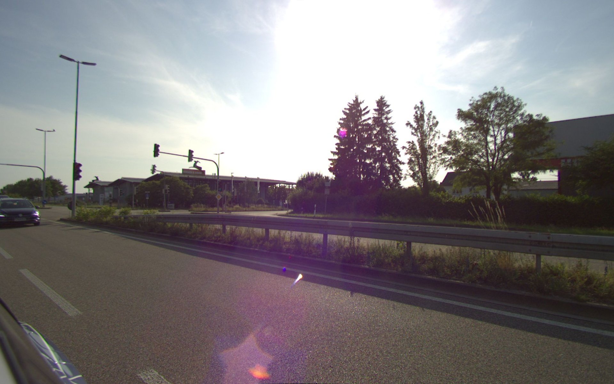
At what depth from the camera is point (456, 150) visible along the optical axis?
26.8 metres

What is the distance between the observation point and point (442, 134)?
30091mm

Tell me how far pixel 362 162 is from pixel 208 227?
125ft

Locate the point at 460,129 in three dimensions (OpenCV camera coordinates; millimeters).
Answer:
(14040, -5278, 28328)

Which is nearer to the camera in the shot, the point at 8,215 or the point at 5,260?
the point at 5,260

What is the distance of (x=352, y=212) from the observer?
34.8 metres

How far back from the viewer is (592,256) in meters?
4.21

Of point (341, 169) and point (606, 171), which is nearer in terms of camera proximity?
point (606, 171)

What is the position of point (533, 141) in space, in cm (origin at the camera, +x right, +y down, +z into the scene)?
(1676, -348, 2316)

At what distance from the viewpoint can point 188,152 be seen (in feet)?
103

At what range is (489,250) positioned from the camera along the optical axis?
215 inches

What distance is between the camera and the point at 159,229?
12079 mm

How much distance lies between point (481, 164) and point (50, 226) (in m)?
32.0

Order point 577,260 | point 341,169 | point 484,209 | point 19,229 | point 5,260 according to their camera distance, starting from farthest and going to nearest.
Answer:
1. point 341,169
2. point 484,209
3. point 19,229
4. point 5,260
5. point 577,260

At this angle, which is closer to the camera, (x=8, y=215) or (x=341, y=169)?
(x=8, y=215)

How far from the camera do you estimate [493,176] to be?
27.2 meters

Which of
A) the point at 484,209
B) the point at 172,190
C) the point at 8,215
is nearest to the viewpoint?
the point at 8,215

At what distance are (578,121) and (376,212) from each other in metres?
19.7

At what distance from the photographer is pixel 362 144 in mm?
43416

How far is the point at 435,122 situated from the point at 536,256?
28796mm

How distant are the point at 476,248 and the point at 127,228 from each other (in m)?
13.3

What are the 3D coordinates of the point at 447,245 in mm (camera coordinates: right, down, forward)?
(2600, 956, 5720)

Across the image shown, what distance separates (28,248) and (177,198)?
54964 millimetres
